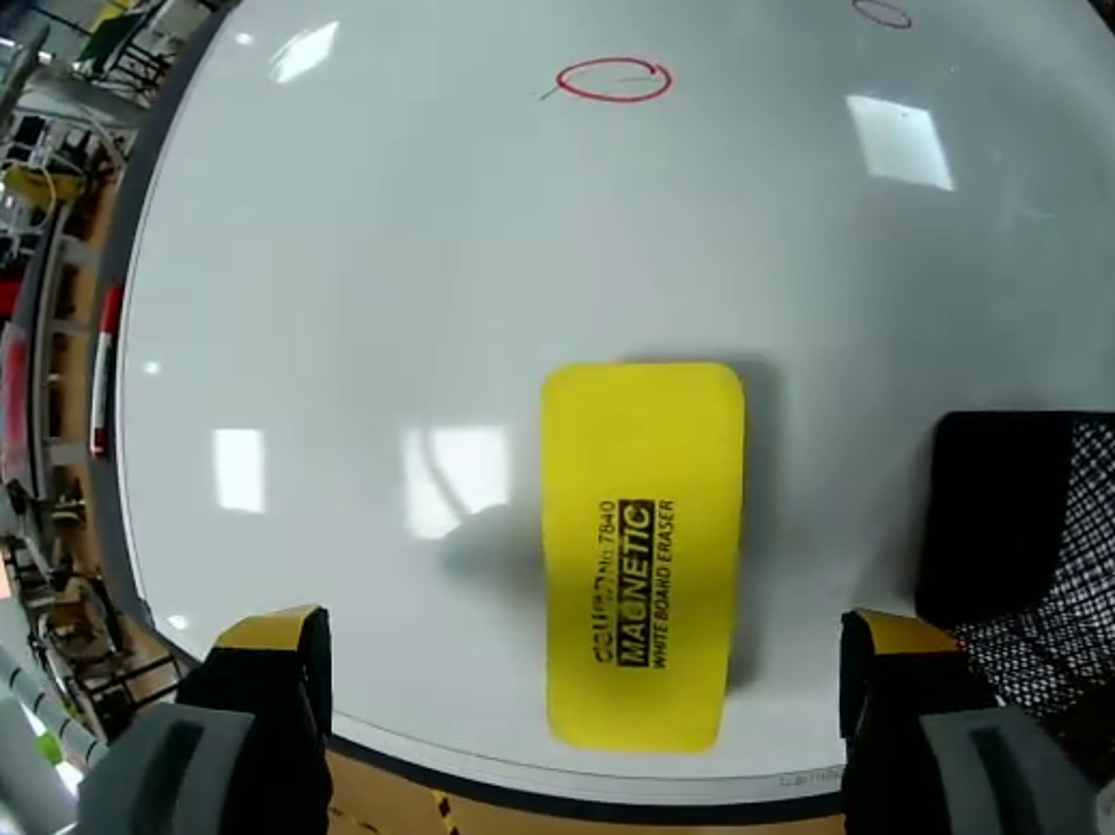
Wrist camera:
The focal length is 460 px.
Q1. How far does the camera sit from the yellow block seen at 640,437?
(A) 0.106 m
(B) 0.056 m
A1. A

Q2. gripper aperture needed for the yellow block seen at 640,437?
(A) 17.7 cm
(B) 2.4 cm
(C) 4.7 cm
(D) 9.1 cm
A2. C

